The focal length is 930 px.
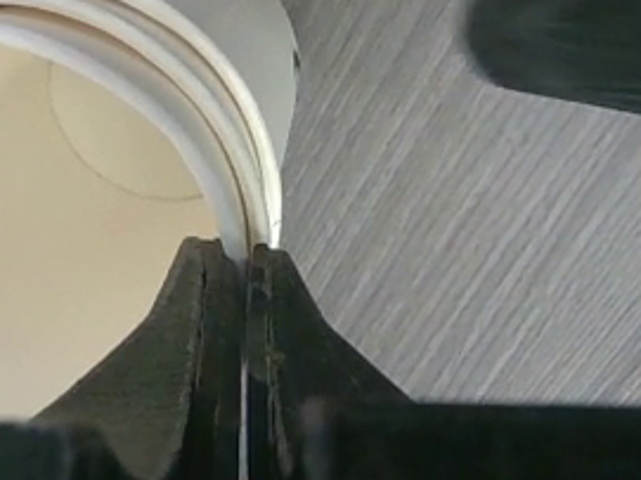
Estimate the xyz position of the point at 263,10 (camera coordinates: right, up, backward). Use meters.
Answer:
(-0.015, 0.059, -0.235)

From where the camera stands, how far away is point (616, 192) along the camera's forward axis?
0.272 m

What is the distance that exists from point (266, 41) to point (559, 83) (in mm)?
121

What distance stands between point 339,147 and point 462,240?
47mm

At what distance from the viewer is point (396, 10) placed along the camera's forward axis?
25.9 centimetres

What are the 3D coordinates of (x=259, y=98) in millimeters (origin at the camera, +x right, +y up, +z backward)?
(-12, 28, -181)

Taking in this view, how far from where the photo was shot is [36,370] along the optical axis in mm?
183

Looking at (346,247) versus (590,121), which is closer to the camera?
(590,121)

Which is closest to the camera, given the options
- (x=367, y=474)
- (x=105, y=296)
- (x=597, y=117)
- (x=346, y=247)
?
(x=367, y=474)

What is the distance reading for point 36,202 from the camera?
0.673 feet

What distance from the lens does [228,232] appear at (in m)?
0.138

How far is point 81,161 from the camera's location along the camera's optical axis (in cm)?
21.9

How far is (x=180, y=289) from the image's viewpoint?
0.390 ft

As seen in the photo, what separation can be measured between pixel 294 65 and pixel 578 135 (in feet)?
0.273

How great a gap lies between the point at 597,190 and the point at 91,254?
14.7cm

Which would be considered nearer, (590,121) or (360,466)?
(360,466)

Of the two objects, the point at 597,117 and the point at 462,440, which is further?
the point at 597,117

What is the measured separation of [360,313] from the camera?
304 mm

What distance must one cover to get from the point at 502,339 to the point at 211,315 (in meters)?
0.203

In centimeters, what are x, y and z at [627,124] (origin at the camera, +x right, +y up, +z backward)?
(8.6, 3.3, -26.3)

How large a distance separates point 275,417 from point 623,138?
8.16 inches

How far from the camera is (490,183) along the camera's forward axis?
0.910 feet

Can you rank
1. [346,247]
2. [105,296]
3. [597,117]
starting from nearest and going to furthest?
1. [105,296]
2. [597,117]
3. [346,247]
